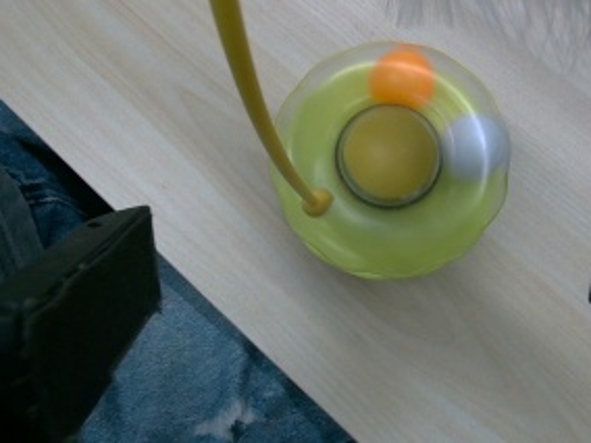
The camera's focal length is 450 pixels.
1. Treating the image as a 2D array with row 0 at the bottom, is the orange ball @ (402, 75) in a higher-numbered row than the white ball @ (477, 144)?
Yes
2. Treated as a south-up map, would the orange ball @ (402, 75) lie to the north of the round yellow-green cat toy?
No
